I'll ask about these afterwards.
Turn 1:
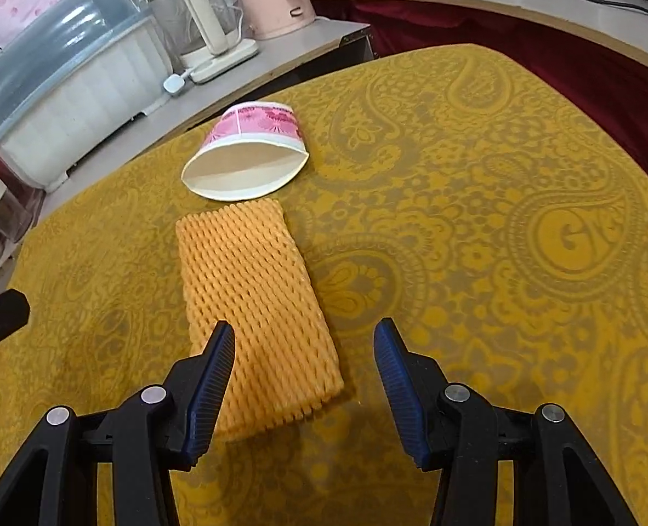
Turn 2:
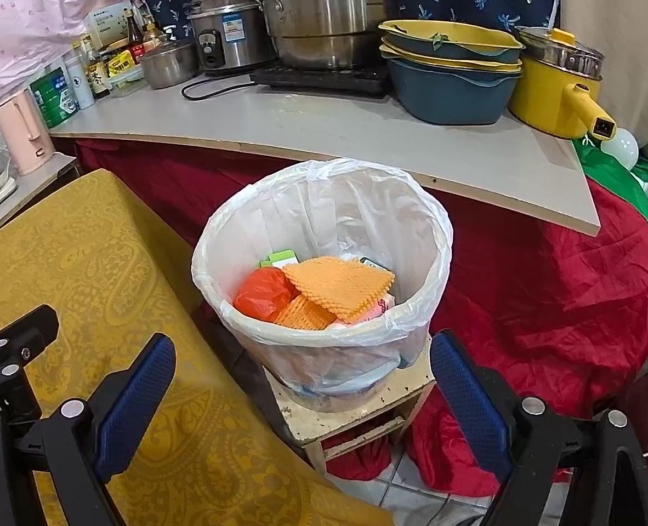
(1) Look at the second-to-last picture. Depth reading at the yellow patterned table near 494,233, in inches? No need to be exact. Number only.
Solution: 6
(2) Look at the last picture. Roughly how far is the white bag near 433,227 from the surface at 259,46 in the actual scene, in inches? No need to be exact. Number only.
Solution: 27
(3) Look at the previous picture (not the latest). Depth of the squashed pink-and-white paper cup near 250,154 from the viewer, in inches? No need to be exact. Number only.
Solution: 8
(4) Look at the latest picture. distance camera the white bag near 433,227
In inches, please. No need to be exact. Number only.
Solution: 13
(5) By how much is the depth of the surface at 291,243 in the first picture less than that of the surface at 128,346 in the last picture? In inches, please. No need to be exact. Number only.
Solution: 4
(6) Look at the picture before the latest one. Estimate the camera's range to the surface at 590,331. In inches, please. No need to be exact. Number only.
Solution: 5
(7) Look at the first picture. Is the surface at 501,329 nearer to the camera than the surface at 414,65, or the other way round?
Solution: surface at 501,329
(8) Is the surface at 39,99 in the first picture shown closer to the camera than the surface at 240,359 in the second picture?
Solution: yes
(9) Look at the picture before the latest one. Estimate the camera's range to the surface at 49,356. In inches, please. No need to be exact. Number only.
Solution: 8
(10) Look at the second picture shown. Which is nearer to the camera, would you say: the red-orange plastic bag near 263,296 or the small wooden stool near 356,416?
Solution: red-orange plastic bag
